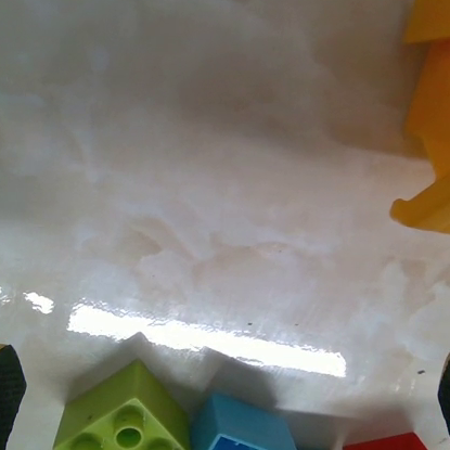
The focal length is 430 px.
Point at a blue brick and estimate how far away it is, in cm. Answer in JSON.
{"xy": [244, 442], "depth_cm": 13.3}
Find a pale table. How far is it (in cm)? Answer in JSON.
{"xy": [157, 144], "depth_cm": 12.8}
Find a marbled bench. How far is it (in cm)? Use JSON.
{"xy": [157, 166], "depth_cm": 13.0}
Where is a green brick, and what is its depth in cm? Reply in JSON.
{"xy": [123, 432], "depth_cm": 13.1}
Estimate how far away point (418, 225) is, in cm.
11.3
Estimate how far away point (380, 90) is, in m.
0.133
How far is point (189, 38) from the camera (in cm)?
12.1
